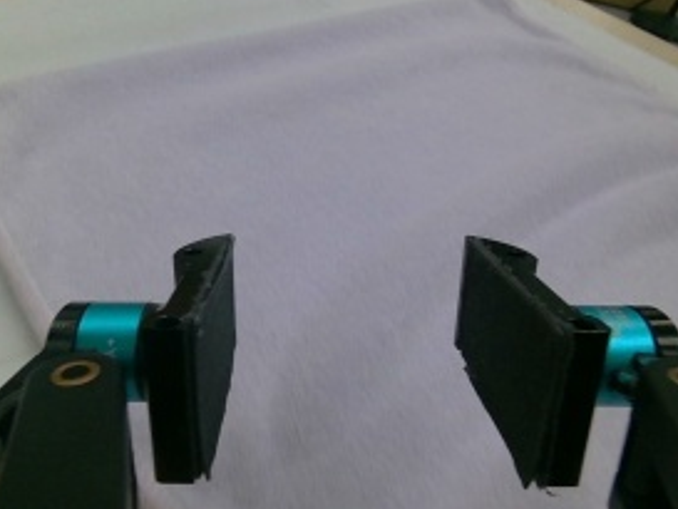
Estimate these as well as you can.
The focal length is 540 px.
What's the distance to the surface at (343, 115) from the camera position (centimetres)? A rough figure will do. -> 27 centimetres.
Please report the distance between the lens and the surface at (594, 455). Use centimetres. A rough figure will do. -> 17 centimetres.
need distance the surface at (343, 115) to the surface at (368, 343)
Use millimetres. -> 135 millimetres.
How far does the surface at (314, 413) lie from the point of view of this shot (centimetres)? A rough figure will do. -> 16 centimetres.
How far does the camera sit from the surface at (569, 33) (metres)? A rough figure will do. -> 0.41 metres.
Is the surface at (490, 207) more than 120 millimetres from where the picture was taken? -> Yes.
